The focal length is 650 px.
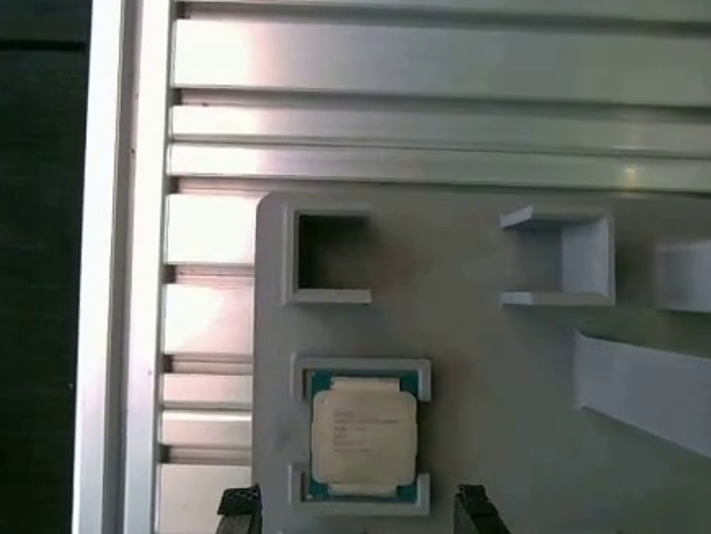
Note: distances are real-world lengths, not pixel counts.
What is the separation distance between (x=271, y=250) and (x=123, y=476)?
12.1 centimetres

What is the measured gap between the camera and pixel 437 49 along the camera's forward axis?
296 millimetres

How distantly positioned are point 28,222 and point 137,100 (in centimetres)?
94.5

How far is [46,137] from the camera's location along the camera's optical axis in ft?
3.657

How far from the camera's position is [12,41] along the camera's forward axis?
1057 mm

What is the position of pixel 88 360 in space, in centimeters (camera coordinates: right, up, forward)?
(-11.9, -4.1, 28.1)

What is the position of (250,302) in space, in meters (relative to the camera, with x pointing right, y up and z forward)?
(-0.047, -0.016, 0.287)

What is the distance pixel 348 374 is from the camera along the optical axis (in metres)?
0.273

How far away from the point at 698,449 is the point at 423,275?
123 millimetres

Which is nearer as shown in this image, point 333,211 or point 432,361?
point 333,211

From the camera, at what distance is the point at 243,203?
0.943 ft

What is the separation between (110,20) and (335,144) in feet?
0.381

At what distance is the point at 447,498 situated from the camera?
0.933 ft

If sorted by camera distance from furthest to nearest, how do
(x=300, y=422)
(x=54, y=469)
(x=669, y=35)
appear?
1. (x=54, y=469)
2. (x=669, y=35)
3. (x=300, y=422)

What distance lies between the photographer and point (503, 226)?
0.285m

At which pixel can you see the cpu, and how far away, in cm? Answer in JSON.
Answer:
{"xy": [366, 443], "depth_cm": 26.7}

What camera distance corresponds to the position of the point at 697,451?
0.206 meters

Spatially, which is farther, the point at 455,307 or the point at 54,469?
the point at 54,469
